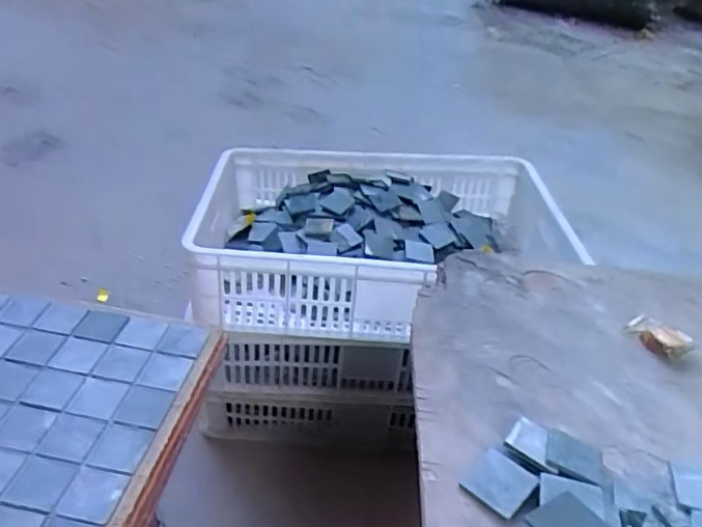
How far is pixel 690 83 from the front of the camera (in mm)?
2340

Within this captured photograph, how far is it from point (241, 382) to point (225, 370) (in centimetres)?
3.7

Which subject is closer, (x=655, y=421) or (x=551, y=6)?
(x=655, y=421)

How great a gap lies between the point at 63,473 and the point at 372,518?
0.640m

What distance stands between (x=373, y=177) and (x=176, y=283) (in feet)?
2.110

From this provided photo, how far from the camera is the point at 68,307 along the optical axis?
0.740 meters

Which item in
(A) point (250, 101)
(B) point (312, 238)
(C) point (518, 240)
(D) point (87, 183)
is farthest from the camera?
(A) point (250, 101)

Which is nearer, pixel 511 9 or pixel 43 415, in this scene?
pixel 43 415

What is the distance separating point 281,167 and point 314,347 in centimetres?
37.3

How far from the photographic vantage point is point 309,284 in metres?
0.901

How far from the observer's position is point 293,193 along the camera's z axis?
1.157 meters

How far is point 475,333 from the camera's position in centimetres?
69.5

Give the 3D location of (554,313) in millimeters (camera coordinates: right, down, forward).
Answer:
(252, 62, 736)

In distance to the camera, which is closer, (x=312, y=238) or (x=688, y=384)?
(x=688, y=384)

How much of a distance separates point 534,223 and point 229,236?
1.891 ft

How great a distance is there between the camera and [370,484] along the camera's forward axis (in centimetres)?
109.6

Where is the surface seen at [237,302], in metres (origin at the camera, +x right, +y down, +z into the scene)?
(-0.183, 0.063, 0.945)

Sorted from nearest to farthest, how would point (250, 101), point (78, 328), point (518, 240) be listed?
point (78, 328) < point (518, 240) < point (250, 101)

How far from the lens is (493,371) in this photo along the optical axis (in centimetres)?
64.7

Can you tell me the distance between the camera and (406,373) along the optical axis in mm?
1042

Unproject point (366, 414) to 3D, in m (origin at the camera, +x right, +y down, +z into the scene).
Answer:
(0.029, 0.281, 1.095)

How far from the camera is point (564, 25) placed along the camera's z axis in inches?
97.56

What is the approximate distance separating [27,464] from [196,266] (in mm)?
354
